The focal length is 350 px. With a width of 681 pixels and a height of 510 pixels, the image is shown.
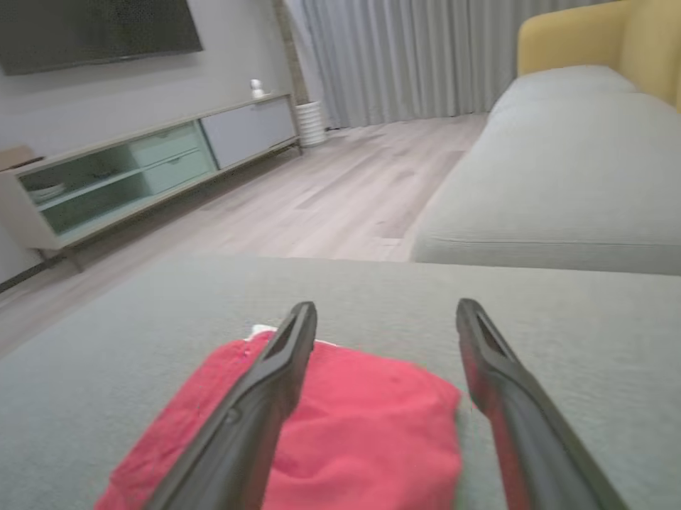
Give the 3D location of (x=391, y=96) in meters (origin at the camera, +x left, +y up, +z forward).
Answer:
(-0.531, 1.623, 3.680)

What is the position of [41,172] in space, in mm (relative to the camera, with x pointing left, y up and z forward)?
(1430, 392, 1829)

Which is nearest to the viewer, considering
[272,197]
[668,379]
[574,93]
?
[668,379]

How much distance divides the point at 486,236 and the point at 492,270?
0.157 meters

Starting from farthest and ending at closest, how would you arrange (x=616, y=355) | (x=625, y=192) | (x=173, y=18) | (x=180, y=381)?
(x=173, y=18) → (x=625, y=192) → (x=180, y=381) → (x=616, y=355)

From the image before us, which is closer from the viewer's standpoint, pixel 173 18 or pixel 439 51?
pixel 173 18

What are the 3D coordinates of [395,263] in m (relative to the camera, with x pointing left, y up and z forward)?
(-0.069, -0.011, 0.429)

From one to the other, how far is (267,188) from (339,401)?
92.64 inches

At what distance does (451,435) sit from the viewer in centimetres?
17.1

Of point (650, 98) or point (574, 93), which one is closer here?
point (650, 98)

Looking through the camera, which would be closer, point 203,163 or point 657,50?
point 657,50

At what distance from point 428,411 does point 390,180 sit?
1909 mm

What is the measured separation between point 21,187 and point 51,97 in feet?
2.048

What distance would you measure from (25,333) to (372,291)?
1.579m

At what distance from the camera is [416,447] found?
6.34 inches

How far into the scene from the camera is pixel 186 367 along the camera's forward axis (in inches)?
12.84

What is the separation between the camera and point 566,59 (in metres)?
2.135

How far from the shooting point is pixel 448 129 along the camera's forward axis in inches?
114.85

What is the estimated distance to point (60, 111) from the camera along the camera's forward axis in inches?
78.01

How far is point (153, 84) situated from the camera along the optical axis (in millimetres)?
2394

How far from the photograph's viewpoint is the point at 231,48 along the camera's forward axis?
2.895 metres

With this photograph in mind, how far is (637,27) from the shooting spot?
5.306ft

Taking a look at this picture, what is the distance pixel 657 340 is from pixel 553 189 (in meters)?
0.369
